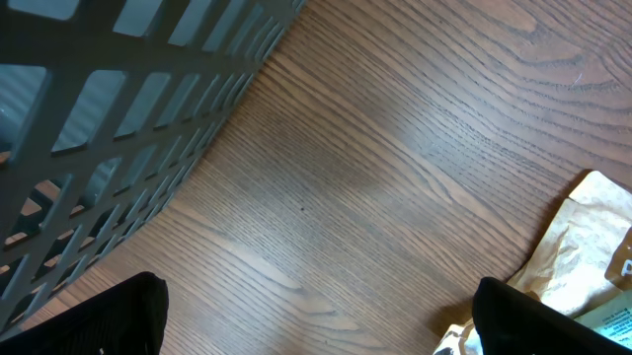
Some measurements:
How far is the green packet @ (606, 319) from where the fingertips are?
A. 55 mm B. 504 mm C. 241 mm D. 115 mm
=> C.
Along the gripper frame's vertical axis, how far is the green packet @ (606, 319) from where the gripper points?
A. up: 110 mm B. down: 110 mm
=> B.
